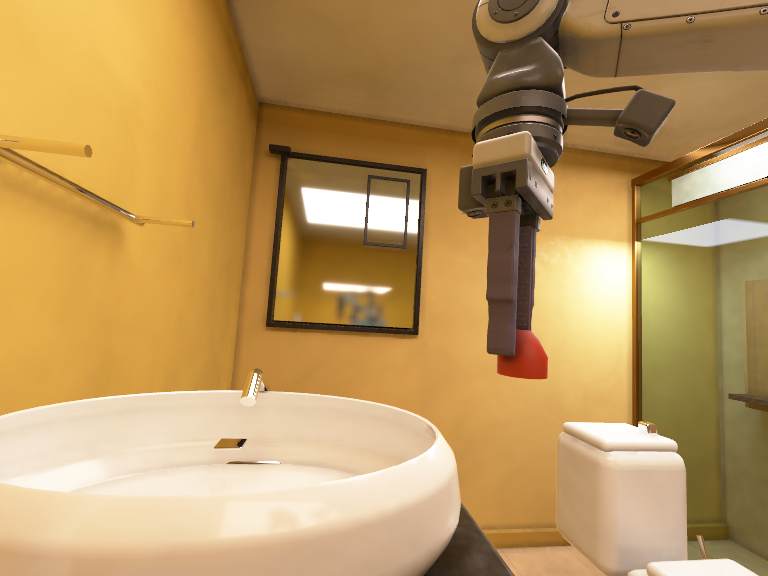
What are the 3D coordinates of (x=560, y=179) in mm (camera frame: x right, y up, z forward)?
(1263, 776, 2565)

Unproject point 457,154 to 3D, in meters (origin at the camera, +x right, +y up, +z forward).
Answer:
(0.504, 0.915, 2.456)

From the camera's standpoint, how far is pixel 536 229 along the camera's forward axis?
0.285 m

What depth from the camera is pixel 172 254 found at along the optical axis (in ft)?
3.954

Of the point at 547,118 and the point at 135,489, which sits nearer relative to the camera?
the point at 547,118

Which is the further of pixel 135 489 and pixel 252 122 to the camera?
pixel 252 122

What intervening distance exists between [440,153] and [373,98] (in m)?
0.572

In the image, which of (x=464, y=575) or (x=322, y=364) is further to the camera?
(x=322, y=364)

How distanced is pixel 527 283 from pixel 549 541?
2755 mm

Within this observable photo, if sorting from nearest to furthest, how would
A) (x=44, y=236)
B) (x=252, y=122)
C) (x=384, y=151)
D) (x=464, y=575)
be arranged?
(x=464, y=575), (x=44, y=236), (x=252, y=122), (x=384, y=151)

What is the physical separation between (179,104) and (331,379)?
1.592 meters

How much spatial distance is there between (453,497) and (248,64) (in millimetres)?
2241

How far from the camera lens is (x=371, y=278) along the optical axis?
2268mm

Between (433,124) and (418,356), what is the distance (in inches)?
60.88

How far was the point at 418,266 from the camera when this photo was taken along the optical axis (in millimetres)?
2318

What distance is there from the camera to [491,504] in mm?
2297

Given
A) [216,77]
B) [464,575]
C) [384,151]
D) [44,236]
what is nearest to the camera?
[464,575]

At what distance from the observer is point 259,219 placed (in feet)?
7.265

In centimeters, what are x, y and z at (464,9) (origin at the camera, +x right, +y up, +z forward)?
(34.1, 118.0, 151.9)

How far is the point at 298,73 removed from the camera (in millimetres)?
1984

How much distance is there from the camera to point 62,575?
0.935 feet

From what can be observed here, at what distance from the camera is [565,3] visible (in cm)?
25.0

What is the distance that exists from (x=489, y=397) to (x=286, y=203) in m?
1.801
